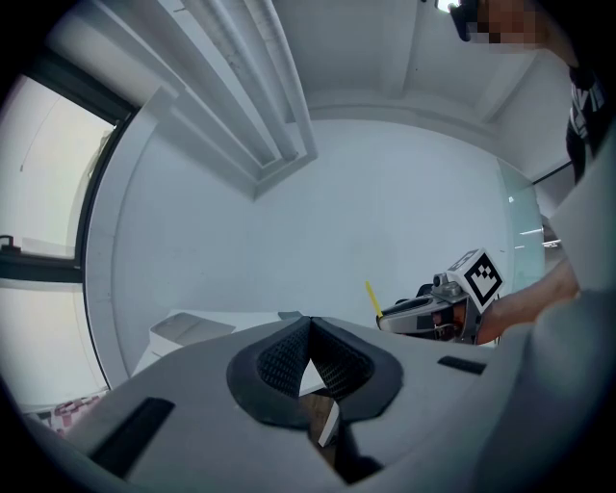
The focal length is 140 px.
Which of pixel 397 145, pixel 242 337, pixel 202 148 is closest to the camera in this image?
pixel 242 337

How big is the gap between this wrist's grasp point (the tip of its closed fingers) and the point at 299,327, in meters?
0.03

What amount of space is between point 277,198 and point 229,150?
0.53 m

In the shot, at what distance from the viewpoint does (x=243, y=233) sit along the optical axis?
1156 mm

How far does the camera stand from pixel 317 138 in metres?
1.19

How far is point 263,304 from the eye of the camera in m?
1.08

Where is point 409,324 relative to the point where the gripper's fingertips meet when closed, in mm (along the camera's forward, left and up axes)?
(53, -131, -56)

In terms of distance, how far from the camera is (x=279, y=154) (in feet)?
3.96

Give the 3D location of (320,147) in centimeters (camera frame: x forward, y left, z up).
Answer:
(115.9, -10.9, 88.6)

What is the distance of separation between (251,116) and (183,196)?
0.72 meters

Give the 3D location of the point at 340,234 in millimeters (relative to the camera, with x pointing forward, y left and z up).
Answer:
(1022, -224, 84)

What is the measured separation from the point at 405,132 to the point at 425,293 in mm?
1393

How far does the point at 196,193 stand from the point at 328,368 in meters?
0.98

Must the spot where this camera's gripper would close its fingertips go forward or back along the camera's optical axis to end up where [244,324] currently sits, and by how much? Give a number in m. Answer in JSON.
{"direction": "forward", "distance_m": 0.538}

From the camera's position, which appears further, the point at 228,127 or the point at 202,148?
the point at 228,127

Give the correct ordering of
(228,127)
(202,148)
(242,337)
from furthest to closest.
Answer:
(228,127), (202,148), (242,337)

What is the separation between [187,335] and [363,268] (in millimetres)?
986

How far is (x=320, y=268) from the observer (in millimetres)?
1022

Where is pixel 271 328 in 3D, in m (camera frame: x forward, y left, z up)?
(0.080, 0.022, -0.050)

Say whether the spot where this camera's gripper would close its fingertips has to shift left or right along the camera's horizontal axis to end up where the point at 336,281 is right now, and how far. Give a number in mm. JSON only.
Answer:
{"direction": "right", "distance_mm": 183}

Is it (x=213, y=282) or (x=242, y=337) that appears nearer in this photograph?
(x=242, y=337)

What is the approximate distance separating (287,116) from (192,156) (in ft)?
4.10

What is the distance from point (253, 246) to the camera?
1172 millimetres

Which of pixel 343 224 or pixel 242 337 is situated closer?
pixel 242 337

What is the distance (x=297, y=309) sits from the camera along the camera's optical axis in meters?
1.02

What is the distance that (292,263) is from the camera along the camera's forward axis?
3.527 ft

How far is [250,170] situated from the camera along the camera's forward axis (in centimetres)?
113.8
